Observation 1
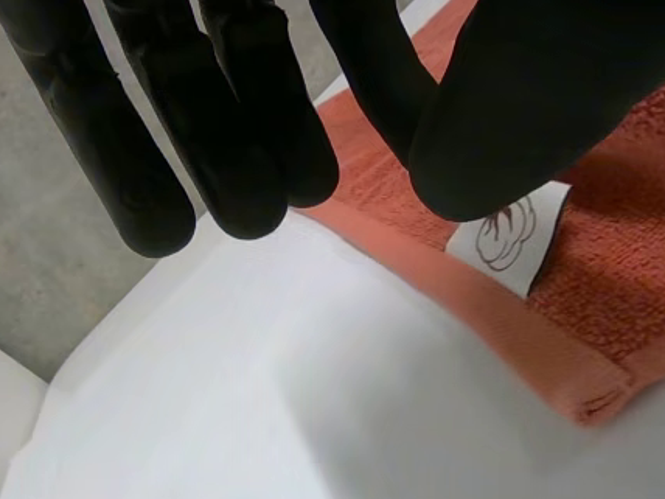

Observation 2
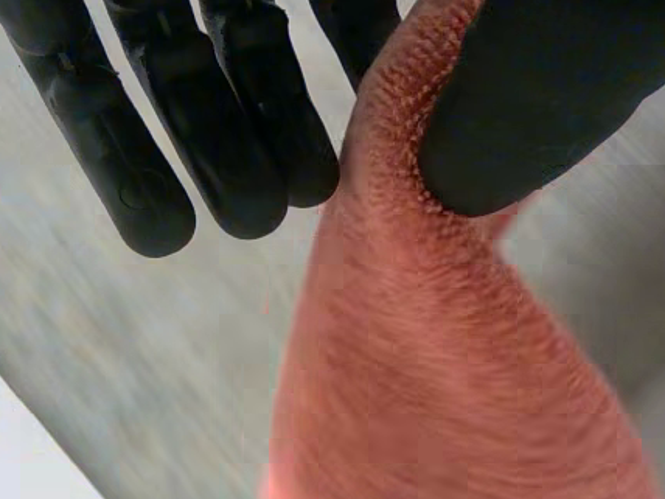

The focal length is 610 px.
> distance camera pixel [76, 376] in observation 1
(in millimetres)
528
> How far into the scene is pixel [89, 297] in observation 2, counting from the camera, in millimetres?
559
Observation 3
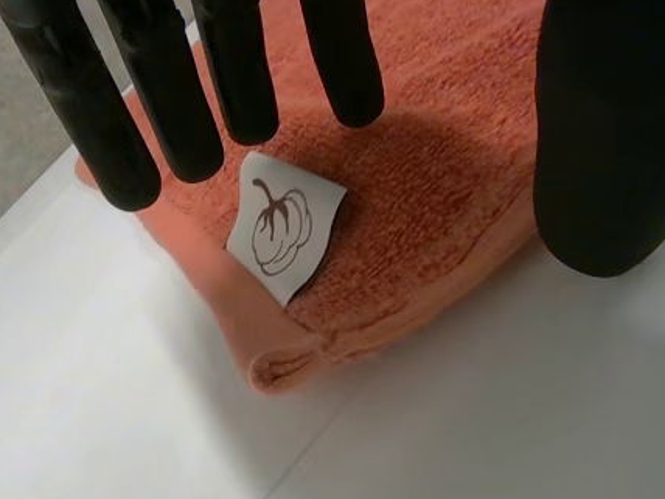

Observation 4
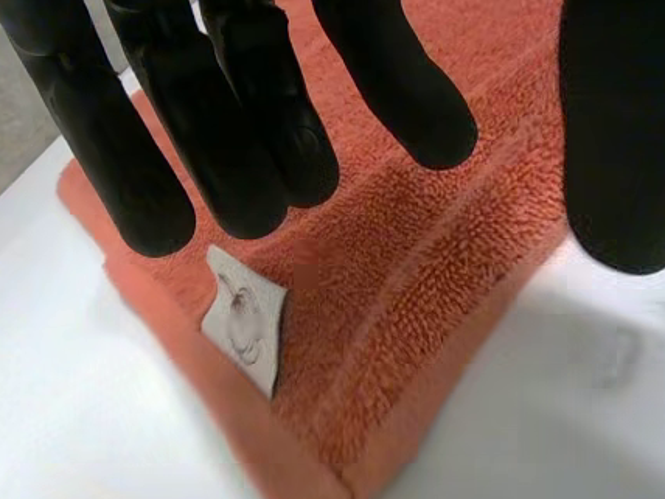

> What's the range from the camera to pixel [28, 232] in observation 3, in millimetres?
408
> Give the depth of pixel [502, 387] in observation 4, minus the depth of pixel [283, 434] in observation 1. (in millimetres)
-85
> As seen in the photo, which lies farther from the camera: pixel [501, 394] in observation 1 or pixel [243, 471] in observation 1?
pixel [243, 471] in observation 1
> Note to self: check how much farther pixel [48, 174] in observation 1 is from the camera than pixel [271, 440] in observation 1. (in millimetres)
370
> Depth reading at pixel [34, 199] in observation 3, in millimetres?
524
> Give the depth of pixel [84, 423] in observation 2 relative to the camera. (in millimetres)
550
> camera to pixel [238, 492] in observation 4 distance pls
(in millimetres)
166
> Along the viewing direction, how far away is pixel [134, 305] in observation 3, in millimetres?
228
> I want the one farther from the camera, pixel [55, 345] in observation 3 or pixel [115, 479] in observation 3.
pixel [55, 345] in observation 3
